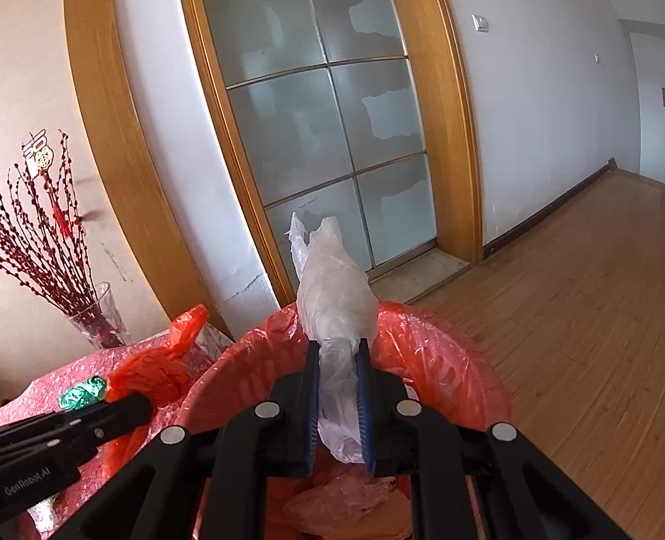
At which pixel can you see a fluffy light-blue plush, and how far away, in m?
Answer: I can't spot any fluffy light-blue plush.
Compare the depth of the surface at (230,471) and the surface at (352,105); which is closer to the camera?
Answer: the surface at (230,471)
